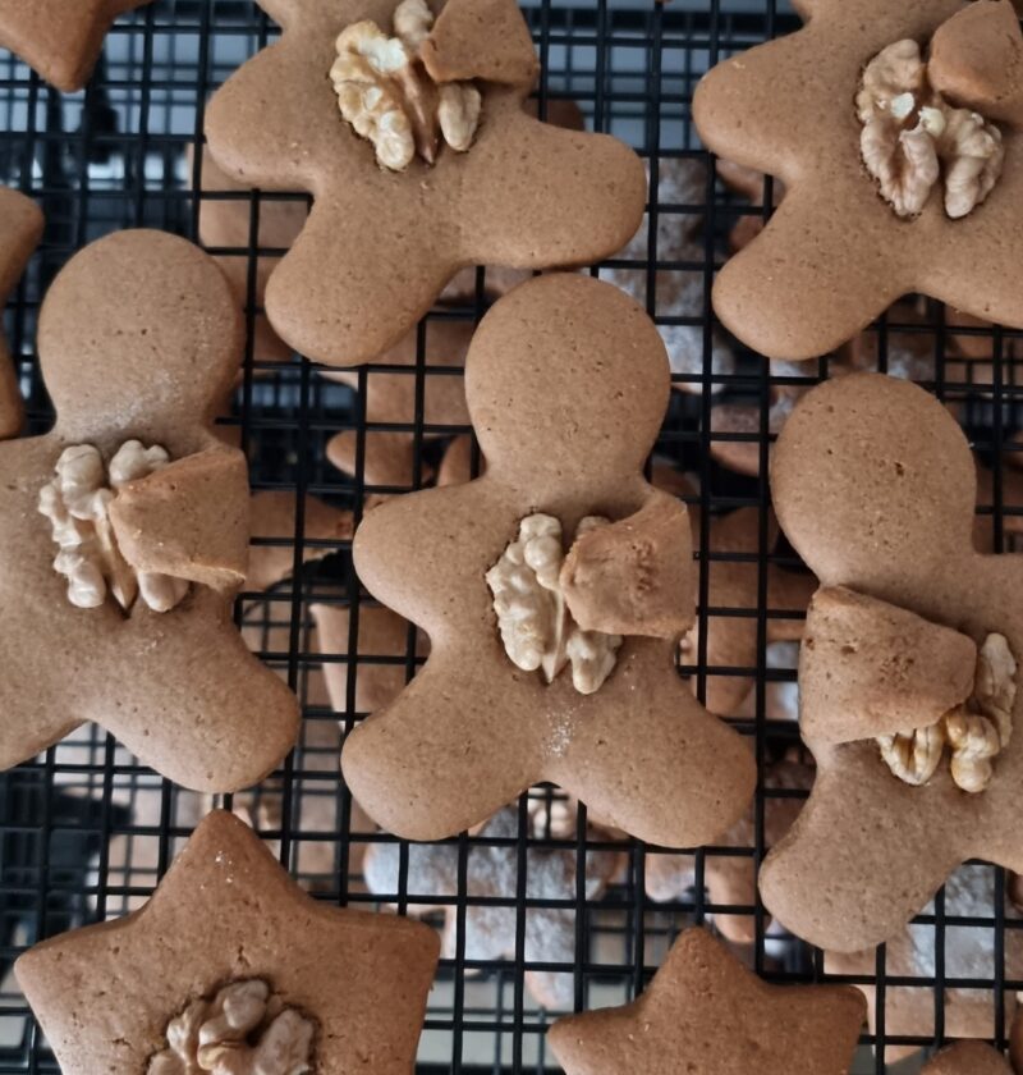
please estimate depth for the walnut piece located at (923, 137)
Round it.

29 cm

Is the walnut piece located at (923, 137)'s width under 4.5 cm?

yes

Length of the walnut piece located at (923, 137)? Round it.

3 cm

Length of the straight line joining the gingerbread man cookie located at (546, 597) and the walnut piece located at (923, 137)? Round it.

9 cm

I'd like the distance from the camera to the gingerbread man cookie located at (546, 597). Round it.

29 cm

